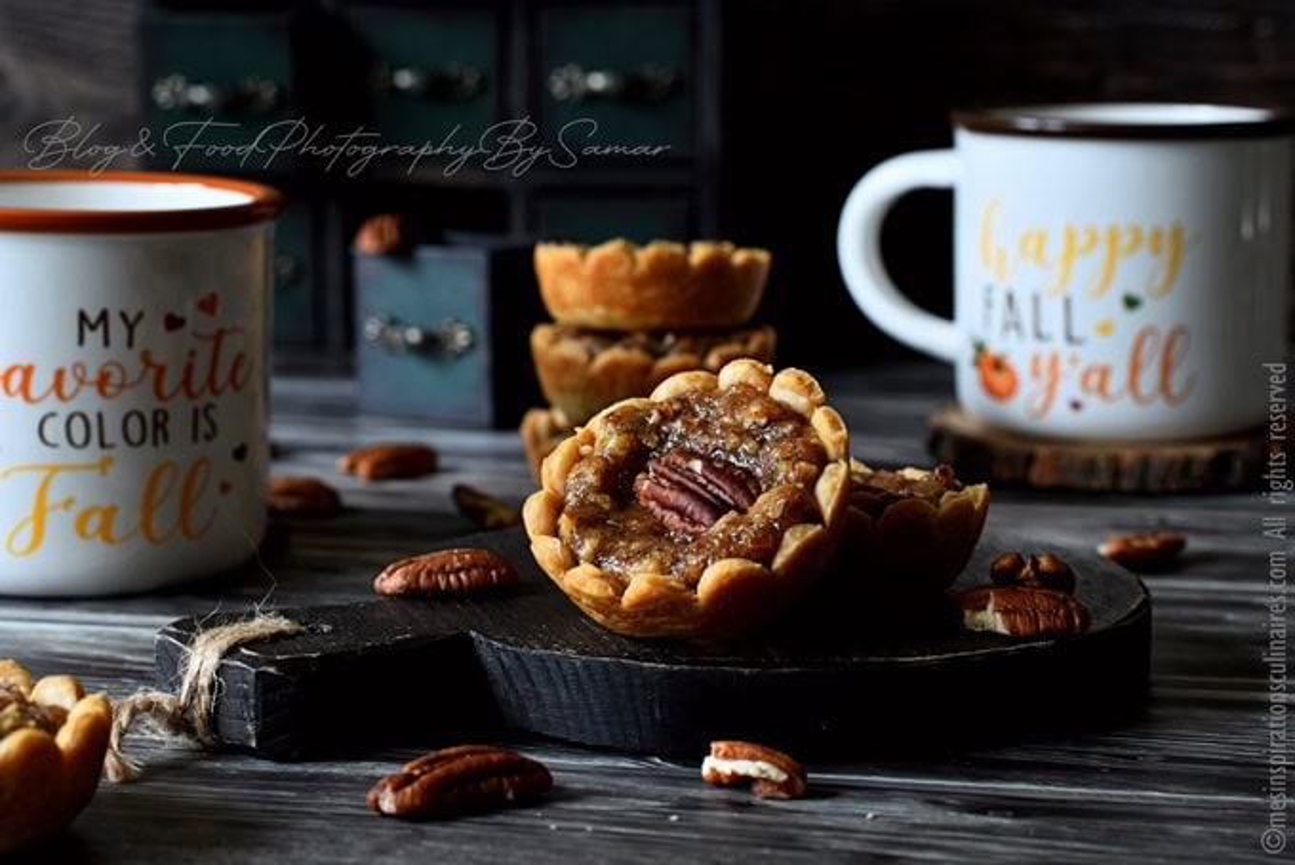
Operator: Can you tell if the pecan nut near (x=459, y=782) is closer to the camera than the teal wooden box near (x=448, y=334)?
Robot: yes
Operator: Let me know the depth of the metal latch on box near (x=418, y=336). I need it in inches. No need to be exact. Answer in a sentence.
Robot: Looking through the camera, the metal latch on box near (x=418, y=336) is about 37 inches away.
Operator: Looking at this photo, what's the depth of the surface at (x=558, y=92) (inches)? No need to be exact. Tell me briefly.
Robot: The depth at the surface at (x=558, y=92) is 40 inches.
